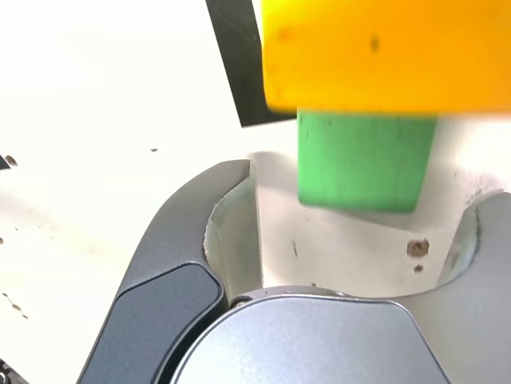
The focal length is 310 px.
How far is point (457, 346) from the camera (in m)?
0.053
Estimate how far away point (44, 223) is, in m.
0.234
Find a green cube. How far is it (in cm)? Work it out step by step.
Location: (364, 160)
Edge pixels: (298, 159), (427, 164)
Span in the image = √((427 − 298)² + (164 − 159)²) = 129 px
Actual span ≈ 4.1 cm
Depth = focal length × actual span / span in the image = 310 × 4.1 / 129 = 9.9 cm
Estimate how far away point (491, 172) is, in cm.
12.8
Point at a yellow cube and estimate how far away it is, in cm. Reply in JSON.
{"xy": [382, 56], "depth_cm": 4.5}
